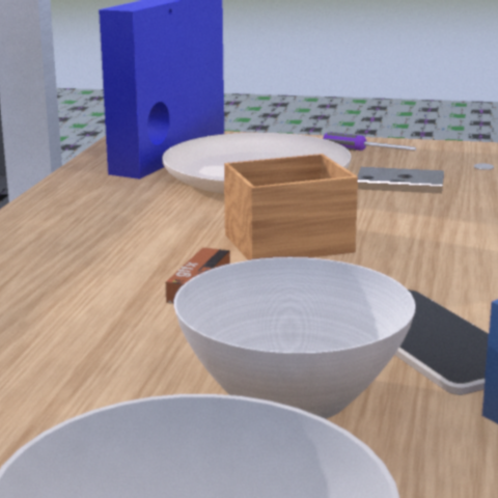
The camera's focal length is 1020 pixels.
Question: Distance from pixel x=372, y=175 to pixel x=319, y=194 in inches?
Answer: 10 inches

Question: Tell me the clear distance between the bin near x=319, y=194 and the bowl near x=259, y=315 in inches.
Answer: 6 inches

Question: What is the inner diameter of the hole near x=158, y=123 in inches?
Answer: 2 inches

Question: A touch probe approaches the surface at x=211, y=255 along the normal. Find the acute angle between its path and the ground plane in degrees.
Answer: 90°

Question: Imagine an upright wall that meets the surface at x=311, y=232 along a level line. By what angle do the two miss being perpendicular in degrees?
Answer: 90°

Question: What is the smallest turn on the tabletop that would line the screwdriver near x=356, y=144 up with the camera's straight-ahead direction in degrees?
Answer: 63°

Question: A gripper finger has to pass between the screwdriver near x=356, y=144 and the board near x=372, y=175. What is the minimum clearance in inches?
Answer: 3 inches

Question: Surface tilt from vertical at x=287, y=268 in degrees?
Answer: 14°

